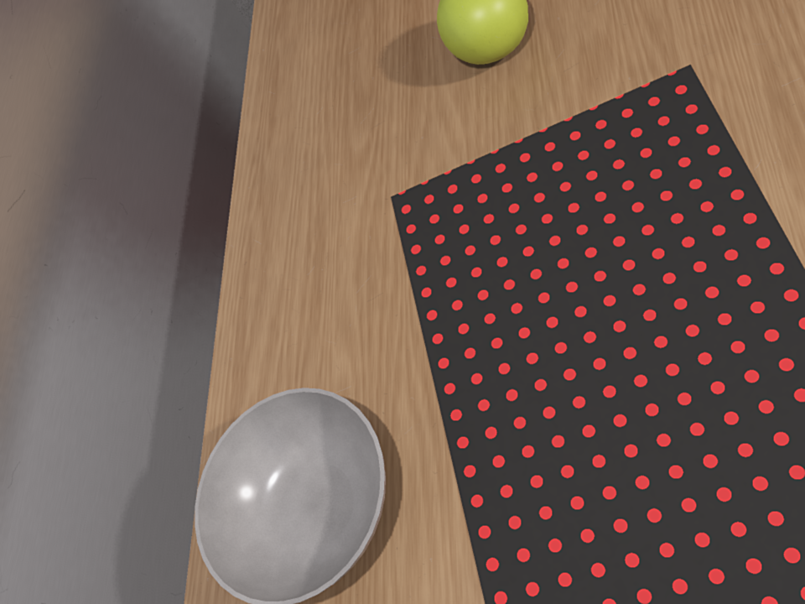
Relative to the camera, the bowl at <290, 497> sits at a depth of 594 mm.
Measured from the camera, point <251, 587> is 541 mm away.
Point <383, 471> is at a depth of 525 mm.
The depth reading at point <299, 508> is 587 mm.
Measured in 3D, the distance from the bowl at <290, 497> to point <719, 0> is 509 mm.
